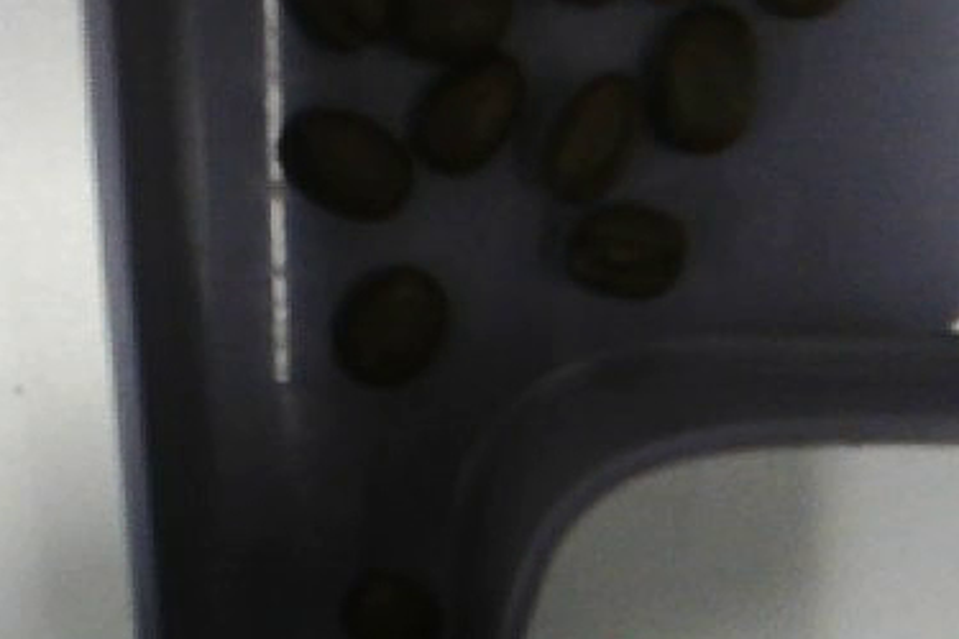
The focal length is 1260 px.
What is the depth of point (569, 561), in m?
0.131
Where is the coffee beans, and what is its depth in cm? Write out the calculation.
Position in the image: (471, 103)
Edges: (425, 158), (517, 66)
Size in the image = sqrt((517 - 425)^2 + (158 - 66)^2) = 130 px
True size: about 1.2 cm
Depth = focal length * true size / size in the image = 1260 * 1.2 / 130 = 11.6 cm
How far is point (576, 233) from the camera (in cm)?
12.0
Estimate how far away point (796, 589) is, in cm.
12.8
